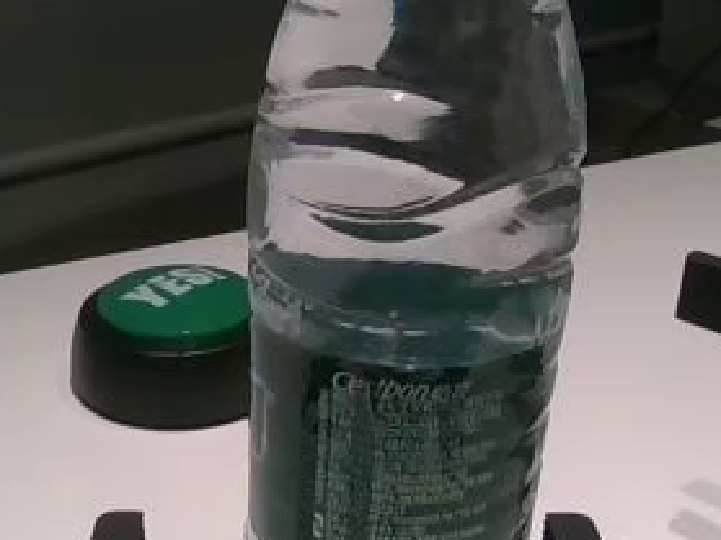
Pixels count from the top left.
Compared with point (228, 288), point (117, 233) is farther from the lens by 629 mm.
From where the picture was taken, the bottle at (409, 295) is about 179 mm away.
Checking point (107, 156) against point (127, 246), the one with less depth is point (107, 156).
